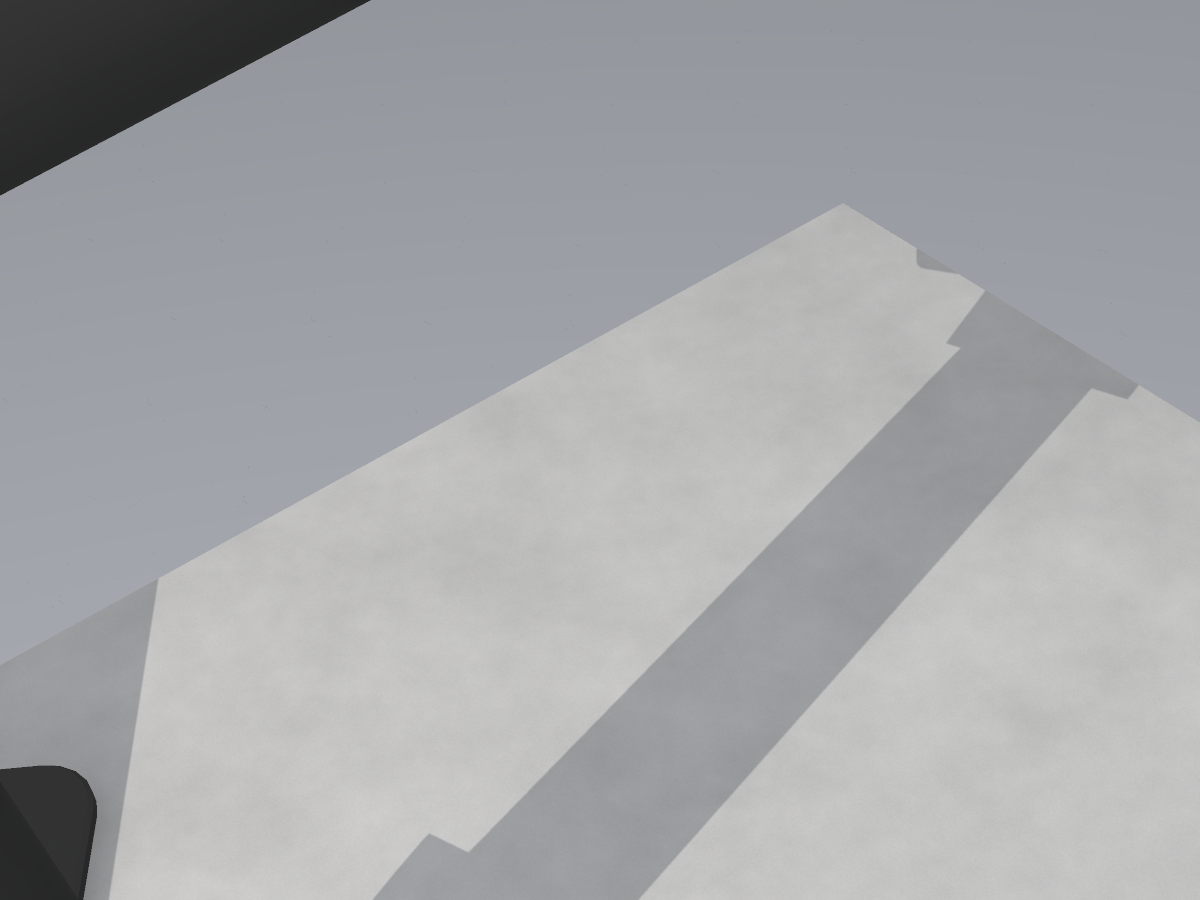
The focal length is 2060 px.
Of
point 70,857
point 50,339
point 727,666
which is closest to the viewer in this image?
point 70,857

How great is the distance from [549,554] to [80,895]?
261mm

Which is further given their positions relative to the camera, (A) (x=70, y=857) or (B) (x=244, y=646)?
(B) (x=244, y=646)

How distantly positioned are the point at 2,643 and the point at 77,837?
1297 mm

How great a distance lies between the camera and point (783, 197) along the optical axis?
8.325ft

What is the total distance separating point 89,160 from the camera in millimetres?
2732

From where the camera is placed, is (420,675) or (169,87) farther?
(420,675)

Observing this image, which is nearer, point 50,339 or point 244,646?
point 244,646

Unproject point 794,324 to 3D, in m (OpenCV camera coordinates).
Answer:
(0.101, -0.065, 1.066)

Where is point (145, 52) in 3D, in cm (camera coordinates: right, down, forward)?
(-9.3, -8.2, 42.3)

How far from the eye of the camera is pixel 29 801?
0.859 metres

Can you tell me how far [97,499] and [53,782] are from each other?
4.601ft

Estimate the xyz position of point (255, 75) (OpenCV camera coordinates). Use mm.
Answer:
(-478, -520, 2858)

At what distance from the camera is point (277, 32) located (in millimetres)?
457

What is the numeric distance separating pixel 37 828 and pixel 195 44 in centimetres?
50.1

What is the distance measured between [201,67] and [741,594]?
0.529 m

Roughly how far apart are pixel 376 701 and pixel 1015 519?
11.92 inches

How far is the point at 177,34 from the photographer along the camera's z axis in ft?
1.404

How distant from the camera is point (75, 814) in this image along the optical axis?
0.852m

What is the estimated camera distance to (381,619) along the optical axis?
0.934 metres

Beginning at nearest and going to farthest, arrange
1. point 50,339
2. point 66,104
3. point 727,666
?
point 66,104 → point 727,666 → point 50,339

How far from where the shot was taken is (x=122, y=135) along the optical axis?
9.093 feet

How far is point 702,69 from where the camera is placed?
277.2 centimetres
